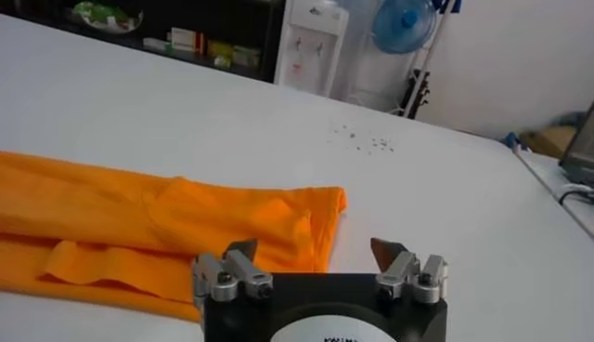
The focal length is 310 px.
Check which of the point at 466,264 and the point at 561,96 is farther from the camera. point at 561,96
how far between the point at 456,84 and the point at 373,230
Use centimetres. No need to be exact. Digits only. 177
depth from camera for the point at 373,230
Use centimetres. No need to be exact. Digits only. 35
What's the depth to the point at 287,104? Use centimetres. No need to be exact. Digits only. 58
